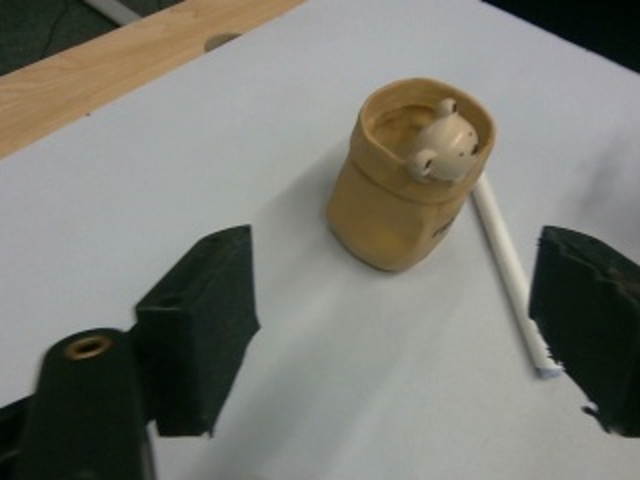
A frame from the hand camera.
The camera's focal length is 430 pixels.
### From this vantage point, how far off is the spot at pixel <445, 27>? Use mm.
approximately 425 millimeters

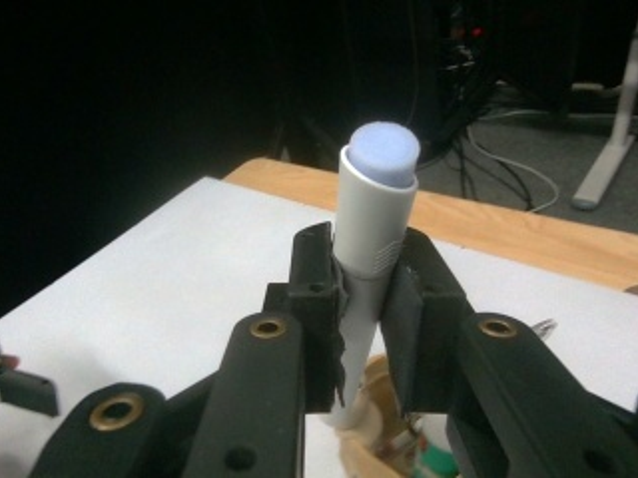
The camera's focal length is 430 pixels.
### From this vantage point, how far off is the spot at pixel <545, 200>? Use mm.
approximately 1381 millimeters

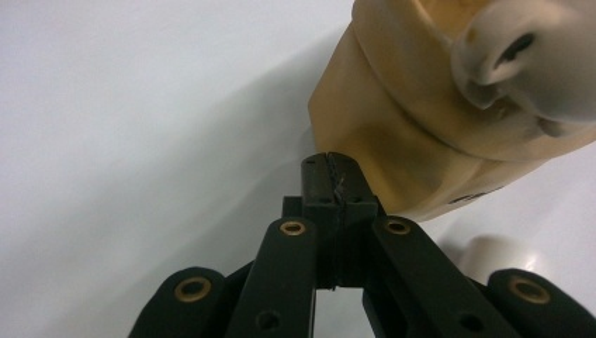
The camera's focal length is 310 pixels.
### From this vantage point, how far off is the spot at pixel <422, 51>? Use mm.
approximately 65 millimeters

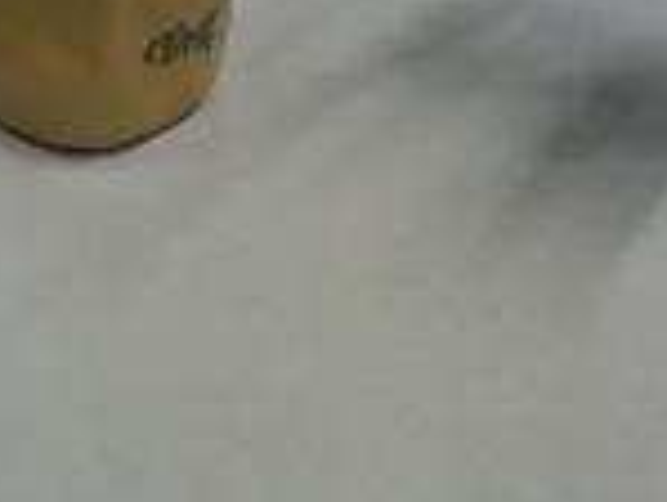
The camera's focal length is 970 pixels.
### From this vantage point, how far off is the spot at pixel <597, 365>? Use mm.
approximately 258 millimeters

